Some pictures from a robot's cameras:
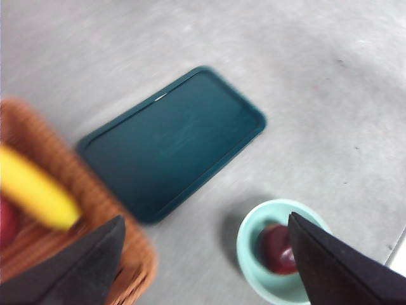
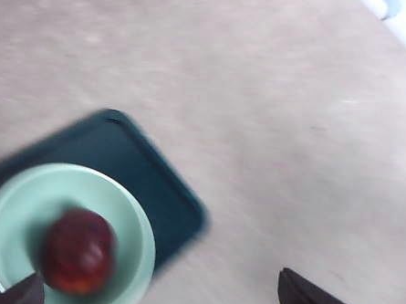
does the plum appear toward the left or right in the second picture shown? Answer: Left
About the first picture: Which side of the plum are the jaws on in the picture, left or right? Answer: Left
